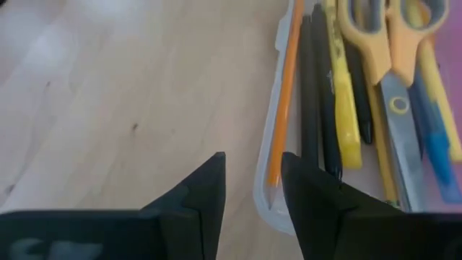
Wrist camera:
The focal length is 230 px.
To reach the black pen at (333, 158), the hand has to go right.
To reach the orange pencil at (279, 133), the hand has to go right.
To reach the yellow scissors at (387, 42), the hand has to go right.
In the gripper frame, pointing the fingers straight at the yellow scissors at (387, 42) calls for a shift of 87 mm to the right and 56 mm up.
